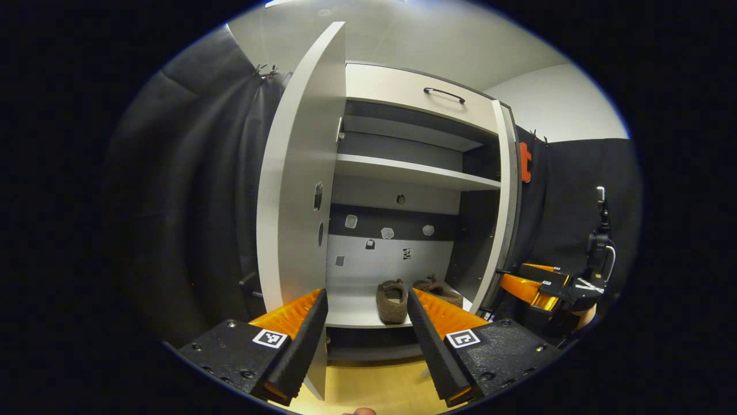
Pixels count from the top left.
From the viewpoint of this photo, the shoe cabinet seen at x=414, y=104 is 32 cm away.
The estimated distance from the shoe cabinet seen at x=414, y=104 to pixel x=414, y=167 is 16 cm.
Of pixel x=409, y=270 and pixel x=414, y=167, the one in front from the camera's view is pixel x=414, y=167.
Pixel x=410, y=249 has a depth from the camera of 66 cm.
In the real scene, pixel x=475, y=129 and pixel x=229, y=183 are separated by 79 cm, point to point.
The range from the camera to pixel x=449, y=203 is 67 cm.
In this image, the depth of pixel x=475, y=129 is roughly 37 cm.
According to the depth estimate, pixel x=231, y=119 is 46 cm from the camera.
